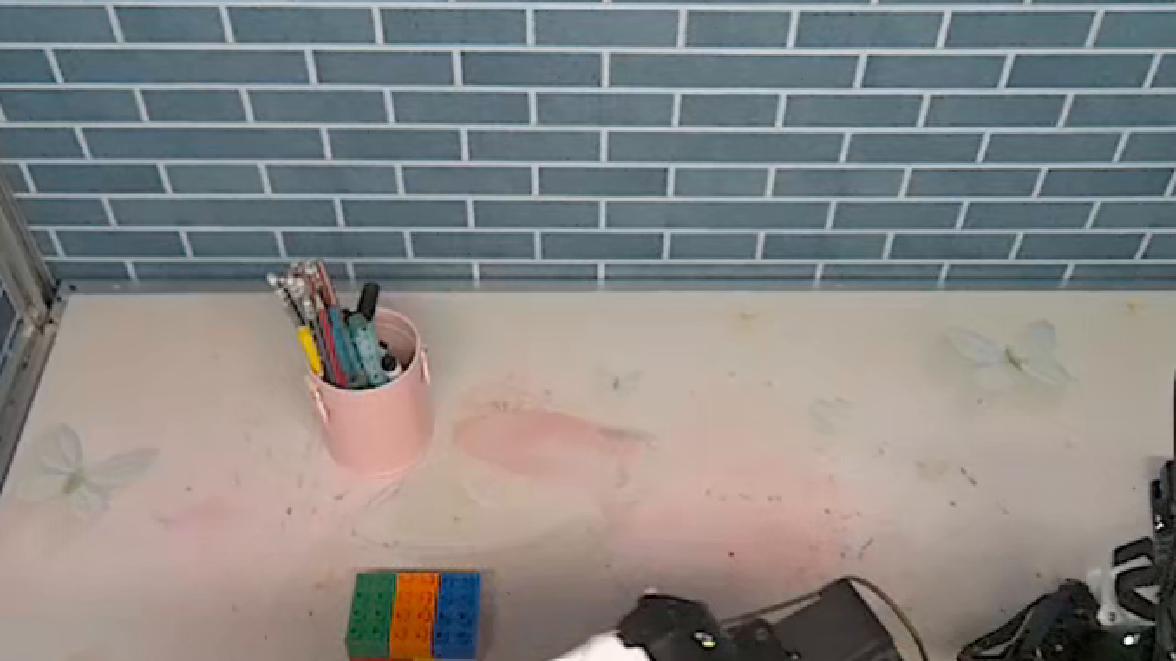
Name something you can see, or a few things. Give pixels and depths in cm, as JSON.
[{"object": "pink pen cup", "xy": [370, 379], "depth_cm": 104.1}]
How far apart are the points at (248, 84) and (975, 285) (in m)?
0.71
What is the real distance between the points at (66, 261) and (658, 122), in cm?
59.2
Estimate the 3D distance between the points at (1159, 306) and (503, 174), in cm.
64.8
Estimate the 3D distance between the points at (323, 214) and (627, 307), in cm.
30.0
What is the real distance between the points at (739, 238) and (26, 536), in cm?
69.3
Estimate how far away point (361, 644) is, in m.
0.96
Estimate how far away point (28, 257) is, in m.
1.22
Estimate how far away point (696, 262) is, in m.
1.26
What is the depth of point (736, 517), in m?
1.07
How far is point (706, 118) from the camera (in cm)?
111.7
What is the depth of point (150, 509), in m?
1.07
